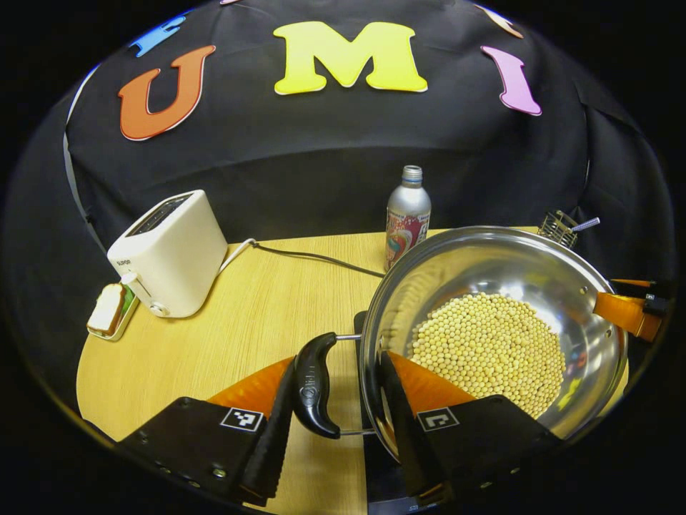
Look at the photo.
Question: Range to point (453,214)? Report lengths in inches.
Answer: 21.5 in

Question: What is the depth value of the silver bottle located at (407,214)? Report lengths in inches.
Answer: 10.8 in

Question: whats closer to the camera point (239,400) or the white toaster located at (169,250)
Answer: Point (239,400)

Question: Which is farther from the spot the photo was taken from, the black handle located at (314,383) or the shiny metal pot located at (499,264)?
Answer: The shiny metal pot

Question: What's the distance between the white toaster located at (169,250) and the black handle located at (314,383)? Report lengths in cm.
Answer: 28.2 cm

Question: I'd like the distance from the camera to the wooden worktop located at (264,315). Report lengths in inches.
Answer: 12.1 in

